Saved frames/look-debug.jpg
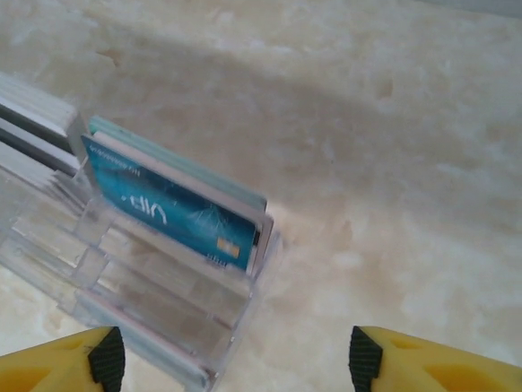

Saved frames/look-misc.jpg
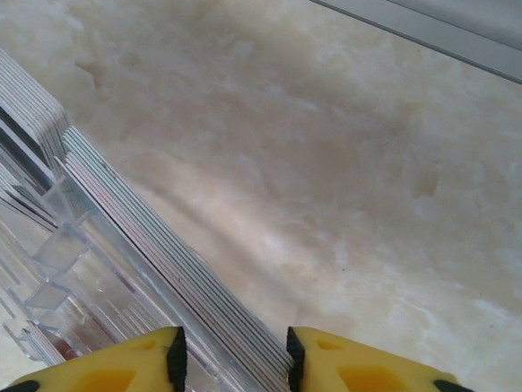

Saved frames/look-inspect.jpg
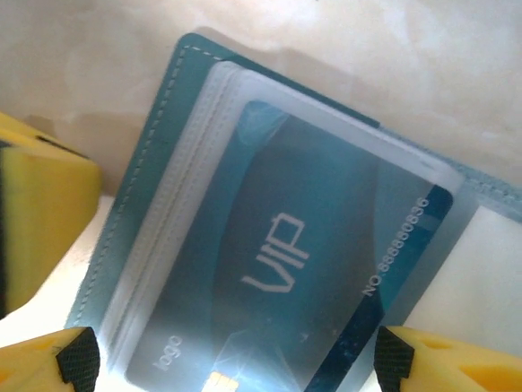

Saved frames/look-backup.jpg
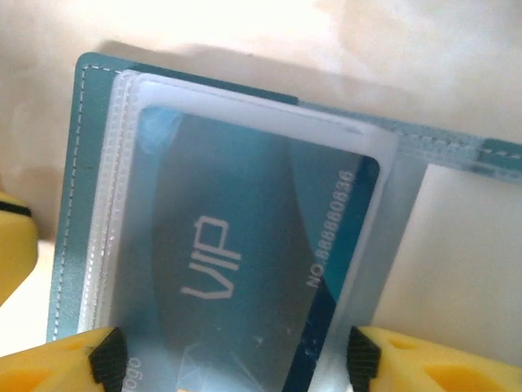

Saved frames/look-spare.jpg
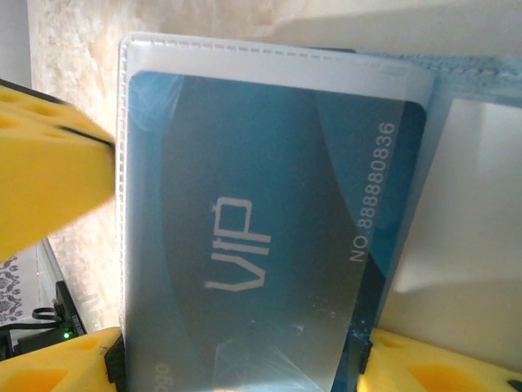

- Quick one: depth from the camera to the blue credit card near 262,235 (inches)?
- 2.8 inches.
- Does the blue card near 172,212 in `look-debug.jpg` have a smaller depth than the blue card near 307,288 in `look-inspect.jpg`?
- No.
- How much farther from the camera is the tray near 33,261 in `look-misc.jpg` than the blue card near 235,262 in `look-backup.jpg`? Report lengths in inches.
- 5.1 inches.
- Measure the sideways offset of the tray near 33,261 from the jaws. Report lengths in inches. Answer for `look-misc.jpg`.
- Left: 4.8 inches.
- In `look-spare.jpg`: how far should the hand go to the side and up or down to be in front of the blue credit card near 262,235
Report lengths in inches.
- Right: 0.2 inches; up: 1.5 inches.
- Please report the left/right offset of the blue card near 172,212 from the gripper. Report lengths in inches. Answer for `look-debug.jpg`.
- Left: 1.1 inches.
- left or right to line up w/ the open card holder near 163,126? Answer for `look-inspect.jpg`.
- Left.
